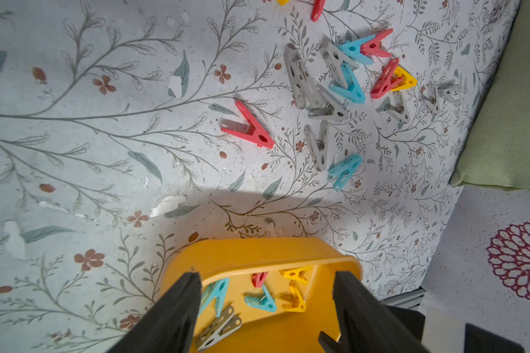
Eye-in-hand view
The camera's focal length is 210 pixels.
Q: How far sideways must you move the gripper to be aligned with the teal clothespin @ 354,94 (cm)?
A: right: 9.9 centimeters
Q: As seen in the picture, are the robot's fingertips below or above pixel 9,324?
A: above
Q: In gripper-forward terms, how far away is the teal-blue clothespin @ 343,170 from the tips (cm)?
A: 18.7 centimeters
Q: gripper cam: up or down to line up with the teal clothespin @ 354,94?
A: up
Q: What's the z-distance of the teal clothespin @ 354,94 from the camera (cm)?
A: 25.2 centimeters
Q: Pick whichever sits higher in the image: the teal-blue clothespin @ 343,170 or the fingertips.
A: the teal-blue clothespin @ 343,170
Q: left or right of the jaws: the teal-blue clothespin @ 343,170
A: right
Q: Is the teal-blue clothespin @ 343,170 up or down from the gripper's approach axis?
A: down
